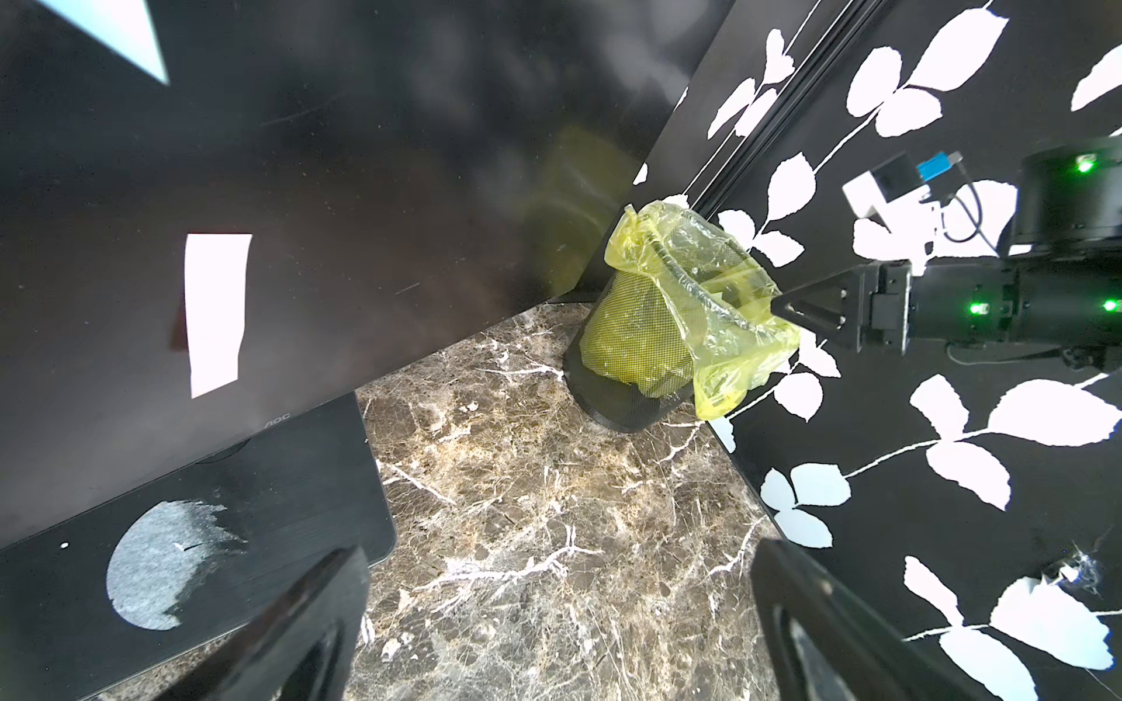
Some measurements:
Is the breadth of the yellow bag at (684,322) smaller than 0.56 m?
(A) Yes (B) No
(A) Yes

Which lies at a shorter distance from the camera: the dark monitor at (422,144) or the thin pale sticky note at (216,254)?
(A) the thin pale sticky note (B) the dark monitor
(A) the thin pale sticky note

